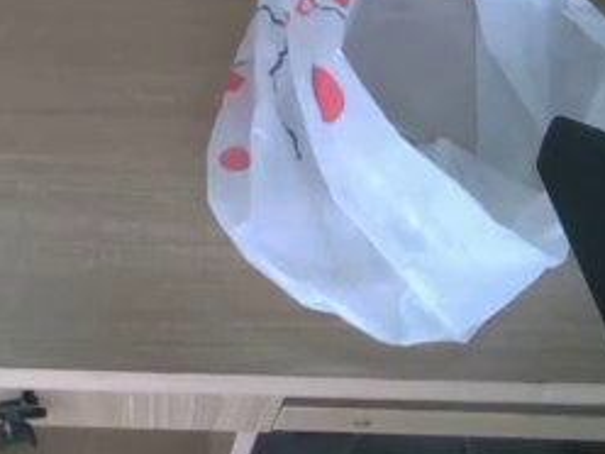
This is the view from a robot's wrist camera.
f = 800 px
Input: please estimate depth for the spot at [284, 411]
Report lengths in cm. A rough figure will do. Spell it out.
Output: fifty centimetres
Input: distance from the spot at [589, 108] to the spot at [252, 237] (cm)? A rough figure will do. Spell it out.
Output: twenty-one centimetres
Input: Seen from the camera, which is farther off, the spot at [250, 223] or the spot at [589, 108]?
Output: the spot at [589, 108]
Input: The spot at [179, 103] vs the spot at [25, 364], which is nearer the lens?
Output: the spot at [25, 364]
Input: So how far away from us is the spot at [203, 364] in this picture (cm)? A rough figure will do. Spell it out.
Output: forty centimetres
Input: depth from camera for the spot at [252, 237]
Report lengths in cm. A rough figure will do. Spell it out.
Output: thirty-nine centimetres
